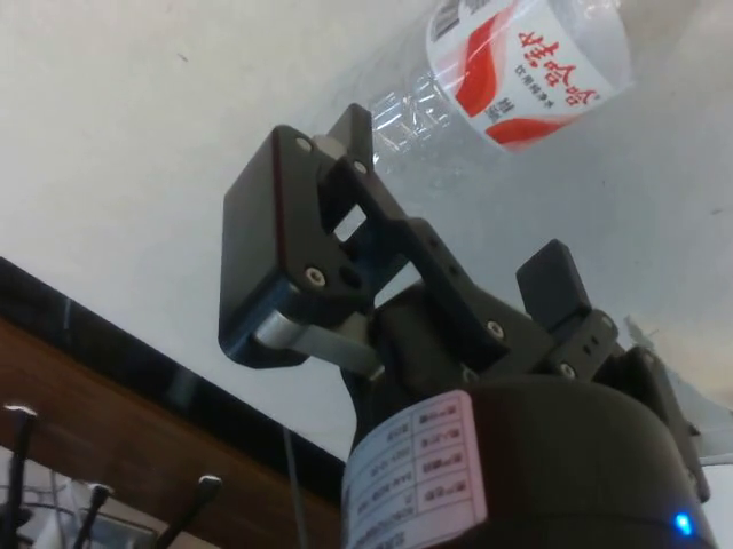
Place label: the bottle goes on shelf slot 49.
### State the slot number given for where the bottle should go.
Slot 49

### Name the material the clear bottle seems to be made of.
Clear plastic

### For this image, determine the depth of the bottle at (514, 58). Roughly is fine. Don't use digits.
Two hundred forty-four millimetres.

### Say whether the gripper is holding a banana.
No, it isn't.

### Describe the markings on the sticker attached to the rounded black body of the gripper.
The pale sticker has rows of small printed text on it.

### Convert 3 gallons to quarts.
12 quarts

